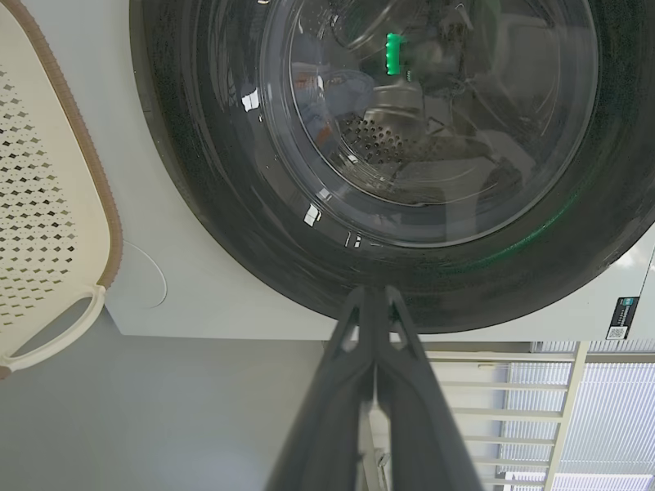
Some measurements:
- camera to the drum located at (374,136) distance pls
- 0.380 metres.
- camera to the spot at (227,82) distance pls
- 0.334 metres.
- camera to the spot at (228,122) distance pls
- 0.349 metres.
- camera to the spot at (460,229) distance pls
- 0.379 metres.
- camera to the spot at (223,234) distance pls
- 0.398 metres.
- camera to the spot at (501,474) distance pls
- 1.542 metres.
- Could you estimate how far the spot at (71,481) is from the camera?
- 0.530 metres.
